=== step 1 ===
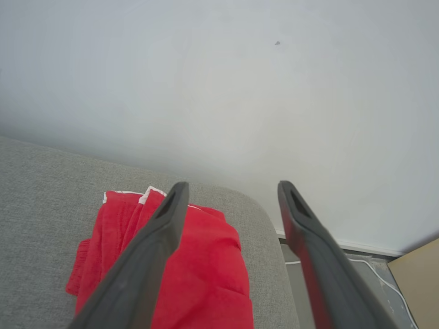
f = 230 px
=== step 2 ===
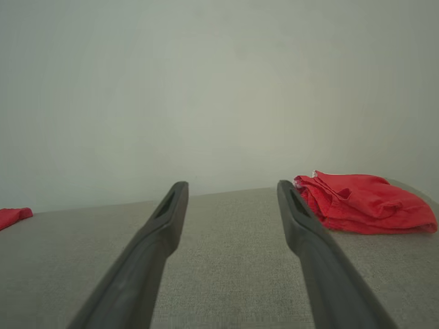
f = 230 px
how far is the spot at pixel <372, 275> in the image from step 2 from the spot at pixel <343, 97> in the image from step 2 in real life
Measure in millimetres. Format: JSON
{"result_mm": 411}

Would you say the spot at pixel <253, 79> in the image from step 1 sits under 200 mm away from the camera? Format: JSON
{"result": false}

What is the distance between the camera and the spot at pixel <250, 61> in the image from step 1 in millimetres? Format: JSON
{"result_mm": 352}

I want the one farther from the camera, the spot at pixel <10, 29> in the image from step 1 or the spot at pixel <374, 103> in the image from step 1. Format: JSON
{"result": "spot at pixel <374, 103> in the image from step 1"}

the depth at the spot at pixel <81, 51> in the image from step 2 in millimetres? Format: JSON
{"result_mm": 534}

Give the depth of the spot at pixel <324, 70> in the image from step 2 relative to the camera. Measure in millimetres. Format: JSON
{"result_mm": 484}

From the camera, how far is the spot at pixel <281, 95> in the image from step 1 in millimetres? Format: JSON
{"result_mm": 399}

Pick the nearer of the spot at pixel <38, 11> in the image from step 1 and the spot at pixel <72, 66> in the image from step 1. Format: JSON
{"result": "spot at pixel <38, 11> in the image from step 1"}

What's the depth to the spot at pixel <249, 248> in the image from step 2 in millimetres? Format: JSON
{"result_mm": 291}

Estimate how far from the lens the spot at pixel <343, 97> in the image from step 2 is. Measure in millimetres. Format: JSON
{"result_mm": 498}

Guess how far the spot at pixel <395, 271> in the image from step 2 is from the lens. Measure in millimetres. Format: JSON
{"result_mm": 225}

